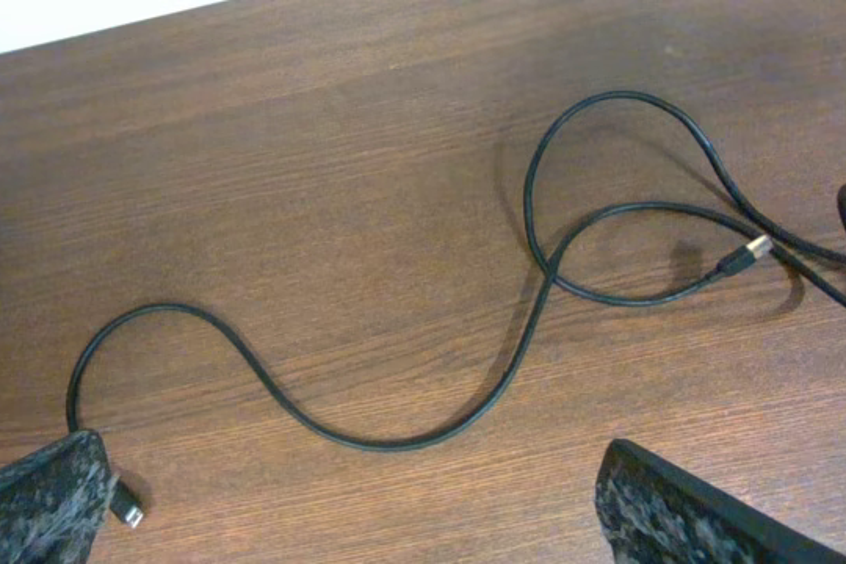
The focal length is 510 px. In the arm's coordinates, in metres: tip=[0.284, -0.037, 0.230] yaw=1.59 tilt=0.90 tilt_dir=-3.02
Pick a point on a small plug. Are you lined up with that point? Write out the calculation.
Small plug: at (757, 249)
Spot straight below the gripper: (409, 503)
Error right in the picture ≈ 0.236 m
Error up in the picture ≈ 0.155 m
Picture right, in the arm's axes = (cos(yaw), sin(yaw)) = (cos(1.59), sin(1.59)) = (-0.019, 1.000)
Picture up, in the arm's axes = (-sin(yaw), cos(yaw)) = (-1.000, -0.019)
Move = error right × picture right + error up × picture up = 0.236 × (-0.019, 1.000) + 0.155 × (-1.000, -0.019) = (-0.159, 0.233) m
New position = tip + move = (0.284, -0.037) + (-0.159, 0.233) = (0.125, 0.196) m
Distance to move = √((-0.159)² + 0.233²) = 0.282 m
Lined up (within 0.02 m)? 0.282 ≥ 0.02, so no
